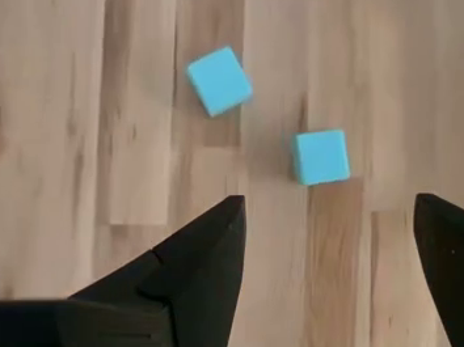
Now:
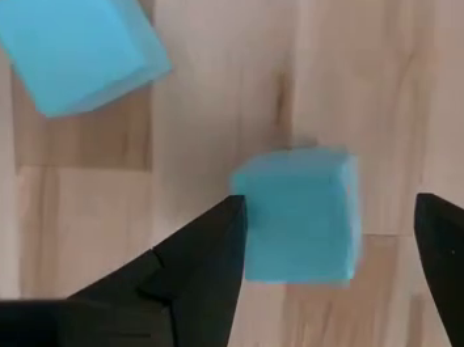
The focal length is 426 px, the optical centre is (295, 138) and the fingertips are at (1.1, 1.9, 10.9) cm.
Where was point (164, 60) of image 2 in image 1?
[251, 92]
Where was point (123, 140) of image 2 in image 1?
[226, 132]
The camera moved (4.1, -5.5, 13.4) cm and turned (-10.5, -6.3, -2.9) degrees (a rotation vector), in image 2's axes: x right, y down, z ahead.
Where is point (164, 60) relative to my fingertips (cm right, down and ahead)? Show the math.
Match in image 1: (251, 92)
Lens distortion: small
Corrected for the turn = (251, 92) rotated by (10.5, 6.3, 2.9) degrees = (302, 10)
Disparity in x = 302 − 164 = 138 px
Pixels from centre = 302 − 295 = 7 px
Depth = (focal length × move right − pixels from centre × move ahead) / disparity = (426 × 4.1 − 7 × 13.4) / 138 = (1746.6 − 93.8) / 138 = 1652.8 / 138 = 12.0 cm
Right of the camera = (x − centre x) × depth / focal length = (164 − 295) × 12.0 / 426 = -3.7 cm
Down from the camera = (y − centre y) × depth / focal length = (60 − 138) × 12.0 / 426 = -2.2 cm
Offset = (right, down, depth) − fingertips = (-3.7, -2.2, 12.0) − (1.1, 1.9, 10.9) = (-4.8, -4.1, 1.1) cm
Between the fingers? no
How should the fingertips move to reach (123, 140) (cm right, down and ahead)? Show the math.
Match in image 1: (226, 132)
Lens distortion: small
Corrected for the turn = (226, 132) rotated by (10.5, 6.3, 2.9) degrees = (275, 51)
Disparity in x = 275 − 123 = 152 px
Pixels from centre = 275 − 295 = -20 px
Depth = (focal length × move right − pixels from centre × move ahead) / disparity = (426 × 4.1 − (-20) × 13.4) / 152 = (1746.6 − (-268)) / 152 = 2014.6 / 152 = 13.3 cm
Right of the camera = (x − centre x) × depth / focal length = (123 − 295) × 13.3 / 426 = -5.4 cm
Down from the camera = (y − centre y) × depth / focal length = (140 − 138) × 13.3 / 426 = 0.1 cm
Offset = (right, down, depth) − fingertips = (-5.4, 0.1, 13.3) − (1.1, 1.9, 10.9) = (-6.5, -1.8, 2.4) cm
Between the fingers? no
